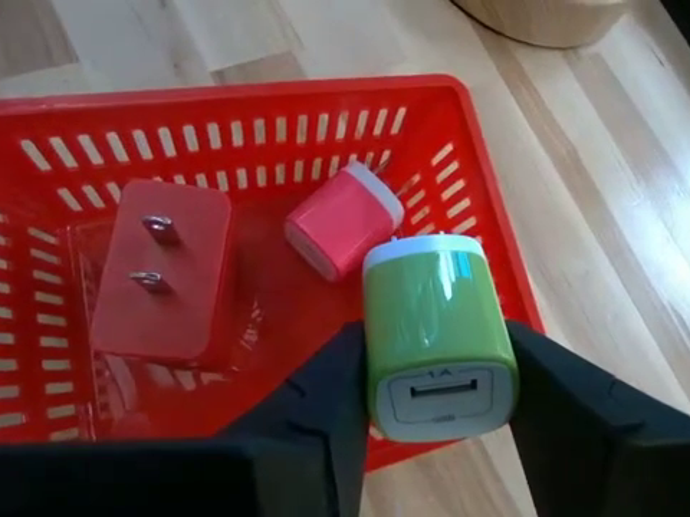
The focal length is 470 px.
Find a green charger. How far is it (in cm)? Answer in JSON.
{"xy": [439, 345], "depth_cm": 8.1}
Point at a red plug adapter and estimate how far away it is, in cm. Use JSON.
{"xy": [160, 280], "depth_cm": 11.6}
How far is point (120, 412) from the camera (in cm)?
15.5
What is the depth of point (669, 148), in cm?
25.7
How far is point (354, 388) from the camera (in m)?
0.08
